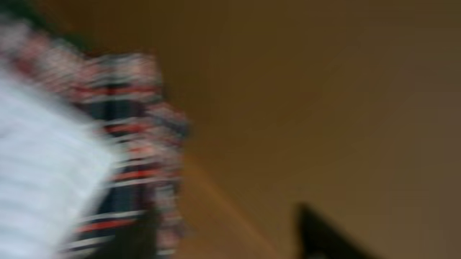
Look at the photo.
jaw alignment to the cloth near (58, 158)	left: 93 millimetres and up: 3 millimetres
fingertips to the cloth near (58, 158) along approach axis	36 millimetres
